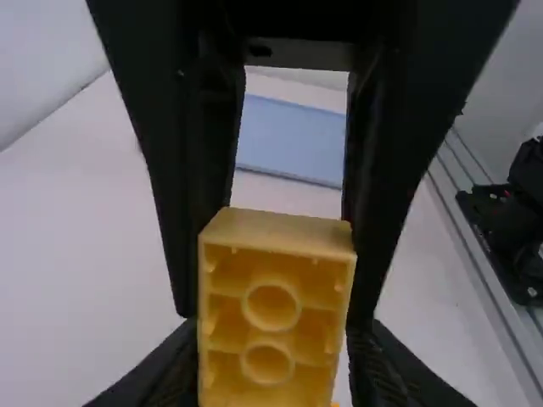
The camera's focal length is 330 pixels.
Q1. please estimate depth for pixel column 13, row 284
Don't use digits.
A1. Thirty-two centimetres

Q2. Where along the depth axis is pixel column 383, row 134, counting from the camera? Don't use digits.
A2. Six centimetres

Q3. Which lies at the greater depth: pixel column 120, row 191 or pixel column 56, row 265?
A3. Pixel column 120, row 191

Q4. What's the distance from my viewpoint to pixel column 16, row 153? Don't use digits.
A4. Forty-seven centimetres

Q5. How far is pixel column 120, row 191 located from pixel column 56, row 265? Don't use digits.
A5. Thirteen centimetres

Q6. what is distance of pixel column 114, row 205 to the camera
Don't use digits.
A6. Forty-three centimetres

